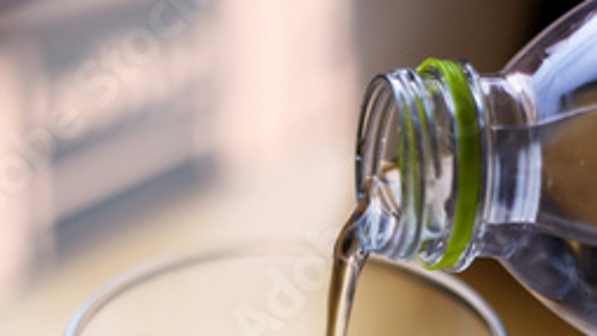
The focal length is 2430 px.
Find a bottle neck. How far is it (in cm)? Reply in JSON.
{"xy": [438, 160], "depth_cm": 39.8}
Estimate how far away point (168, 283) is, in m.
0.446
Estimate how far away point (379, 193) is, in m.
0.420
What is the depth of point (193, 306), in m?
0.455
